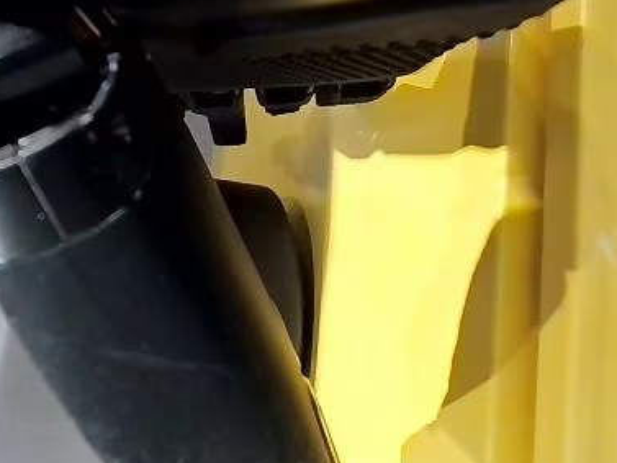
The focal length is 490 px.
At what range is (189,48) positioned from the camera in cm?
6.2

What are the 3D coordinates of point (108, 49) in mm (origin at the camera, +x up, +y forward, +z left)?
(21, 53, 23)

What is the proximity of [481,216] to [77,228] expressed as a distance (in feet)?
0.317

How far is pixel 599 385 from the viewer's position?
10.9 cm

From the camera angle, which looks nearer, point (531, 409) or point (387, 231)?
point (531, 409)

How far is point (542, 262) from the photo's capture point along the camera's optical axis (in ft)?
0.367

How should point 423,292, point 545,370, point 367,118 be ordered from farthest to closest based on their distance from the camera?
1. point 367,118
2. point 423,292
3. point 545,370

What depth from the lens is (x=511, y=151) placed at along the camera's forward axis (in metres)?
0.117

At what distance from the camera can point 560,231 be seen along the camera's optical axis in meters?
0.111

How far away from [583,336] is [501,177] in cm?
3.6

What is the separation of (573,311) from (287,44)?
0.267 ft

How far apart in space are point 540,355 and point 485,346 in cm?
1.1

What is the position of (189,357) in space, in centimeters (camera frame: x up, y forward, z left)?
(-1.5, 5.7, 1.4)

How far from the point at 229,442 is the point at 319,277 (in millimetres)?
141

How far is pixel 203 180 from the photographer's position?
0.061 metres

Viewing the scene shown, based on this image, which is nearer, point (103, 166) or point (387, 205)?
point (103, 166)

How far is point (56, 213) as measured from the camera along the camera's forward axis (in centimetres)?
4.9

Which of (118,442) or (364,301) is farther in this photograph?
(364,301)

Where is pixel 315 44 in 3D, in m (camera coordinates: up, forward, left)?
(0.024, 0.065, -0.001)

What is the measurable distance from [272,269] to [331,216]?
35 mm

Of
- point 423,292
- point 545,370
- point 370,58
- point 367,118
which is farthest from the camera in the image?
point 367,118

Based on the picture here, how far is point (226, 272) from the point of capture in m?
0.060

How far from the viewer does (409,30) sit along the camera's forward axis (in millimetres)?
63
